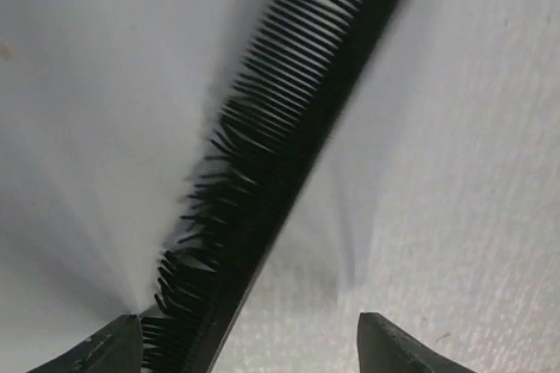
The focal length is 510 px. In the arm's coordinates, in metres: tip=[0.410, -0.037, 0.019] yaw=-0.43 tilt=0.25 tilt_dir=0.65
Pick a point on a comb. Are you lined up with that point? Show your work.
Comb: pixel (246, 197)
Spot straight below the gripper: (246, 308)
Error right in the picture ≈ 0.000 m
Error up in the picture ≈ 0.040 m
Picture right, in the arm's axes = (cos(yaw), sin(yaw)) = (cos(-0.43), sin(-0.43)) = (0.909, -0.417)
Picture up, in the arm's axes = (-sin(yaw), cos(yaw)) = (0.417, 0.909)
Move = error right × picture right + error up × picture up = 0.000 × (0.909, -0.417) + 0.040 × (0.417, 0.909) = (0.017, 0.036) m
New position = tip + move = (0.410, -0.037) + (0.017, 0.036) = (0.427, -0.001) m
Distance to move = √(0.017² + 0.036²) = 0.040 m
Lined up (within 0.02 m)? 0.040 ≥ 0.02, so no
